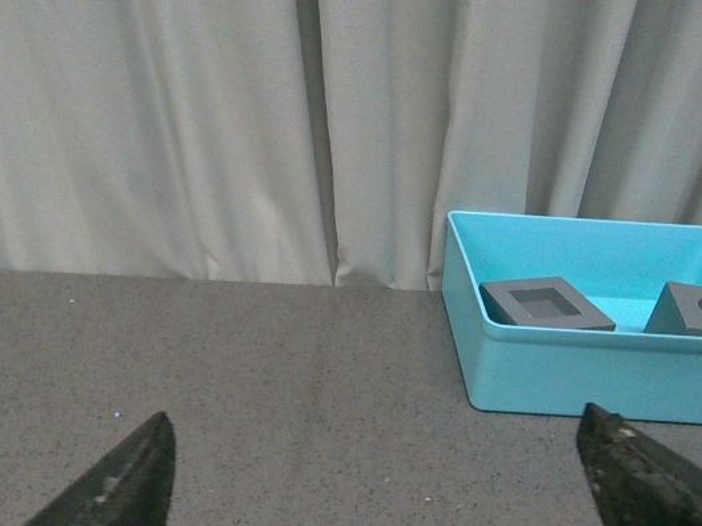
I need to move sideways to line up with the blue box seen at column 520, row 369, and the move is 16 cm right.
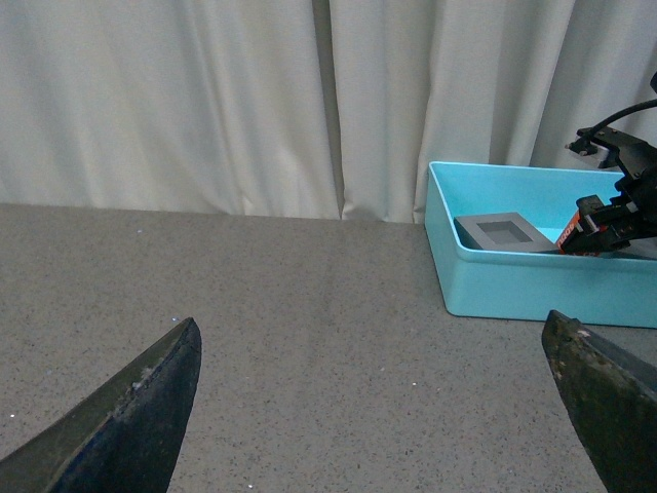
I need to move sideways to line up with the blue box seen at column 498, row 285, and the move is 18 cm right.
